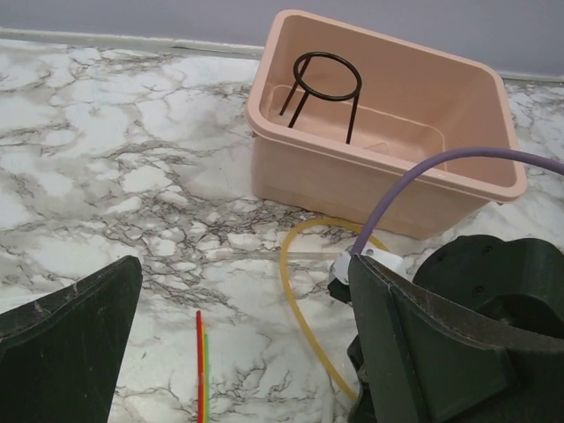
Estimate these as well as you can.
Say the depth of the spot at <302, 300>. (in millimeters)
approx. 427 millimeters

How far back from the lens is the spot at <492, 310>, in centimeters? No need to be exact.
approx. 19 centimeters

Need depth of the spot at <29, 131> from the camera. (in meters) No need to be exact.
approx. 0.47 meters

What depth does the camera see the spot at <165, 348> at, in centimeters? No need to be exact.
approx. 37 centimeters

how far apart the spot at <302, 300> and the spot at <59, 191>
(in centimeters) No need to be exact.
approx. 31 centimeters

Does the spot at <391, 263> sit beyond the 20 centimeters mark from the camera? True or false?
true

